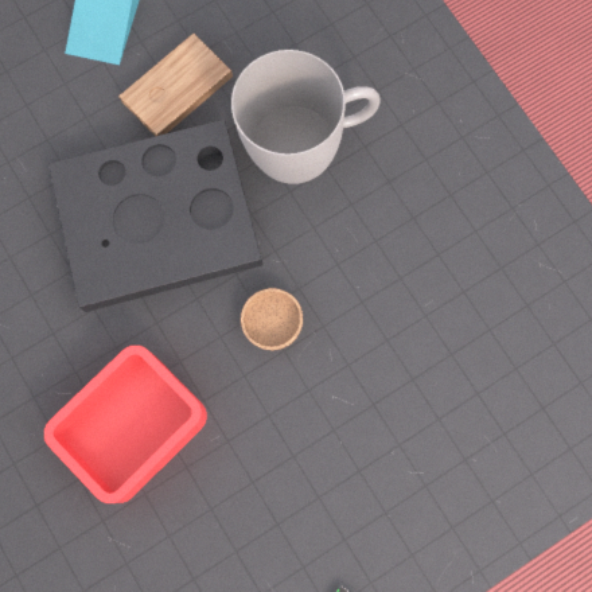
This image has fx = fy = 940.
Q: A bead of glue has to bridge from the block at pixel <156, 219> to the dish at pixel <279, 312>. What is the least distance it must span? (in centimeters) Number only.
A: 2.6
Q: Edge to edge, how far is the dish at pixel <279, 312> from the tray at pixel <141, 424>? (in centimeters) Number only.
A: 6.7
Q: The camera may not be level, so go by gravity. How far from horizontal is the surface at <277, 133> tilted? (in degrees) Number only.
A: 0
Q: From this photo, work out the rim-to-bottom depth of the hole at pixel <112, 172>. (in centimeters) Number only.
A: 0.8
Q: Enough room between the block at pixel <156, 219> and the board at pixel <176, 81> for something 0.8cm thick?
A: no
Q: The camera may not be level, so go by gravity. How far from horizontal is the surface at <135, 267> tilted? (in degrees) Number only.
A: 0
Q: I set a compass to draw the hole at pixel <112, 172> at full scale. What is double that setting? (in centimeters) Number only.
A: 2.4
